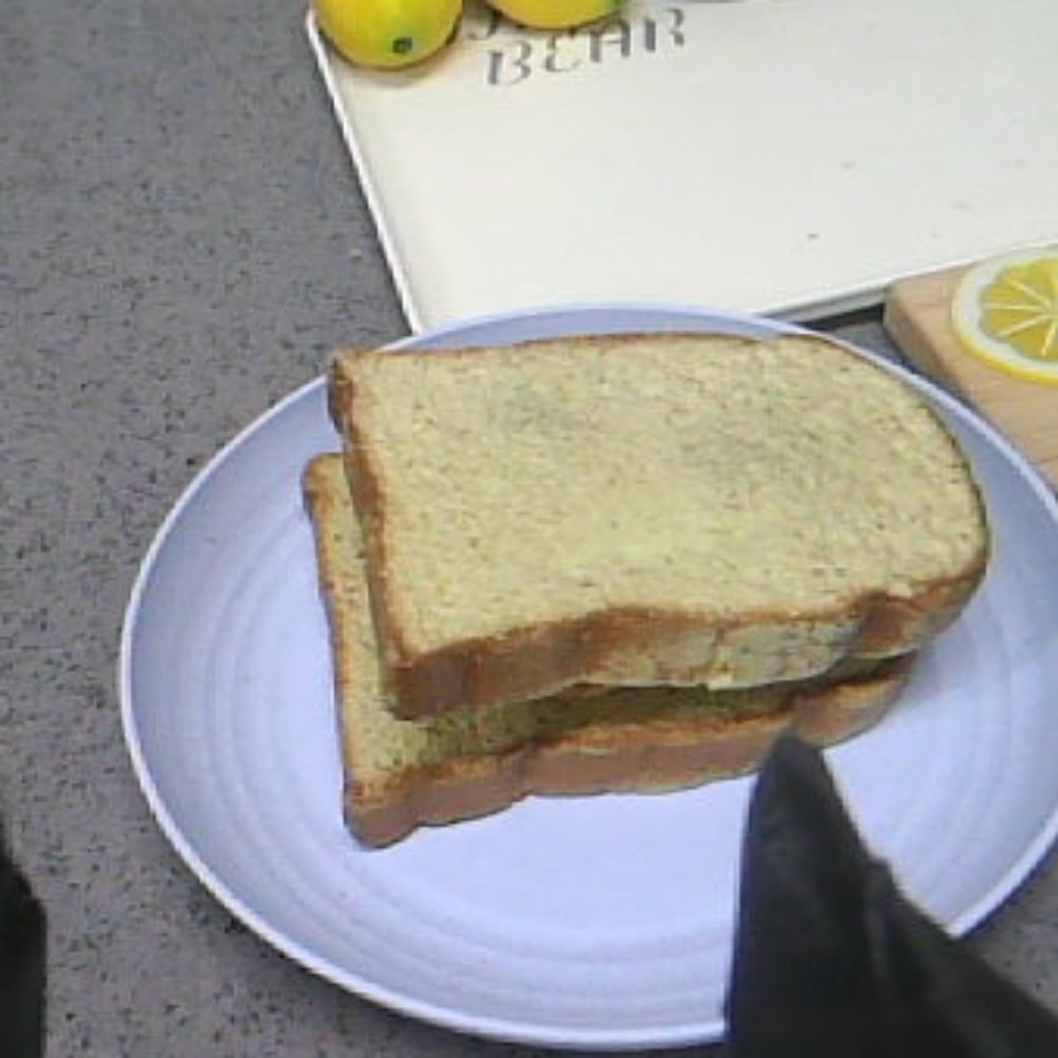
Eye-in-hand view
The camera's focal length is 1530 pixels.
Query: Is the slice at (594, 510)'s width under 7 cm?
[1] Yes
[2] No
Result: [2] No
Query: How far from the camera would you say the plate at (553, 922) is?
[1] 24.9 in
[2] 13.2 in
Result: [2] 13.2 in
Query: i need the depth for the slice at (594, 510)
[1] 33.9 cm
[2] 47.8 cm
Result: [1] 33.9 cm
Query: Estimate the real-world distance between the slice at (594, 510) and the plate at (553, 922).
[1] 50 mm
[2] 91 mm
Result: [2] 91 mm
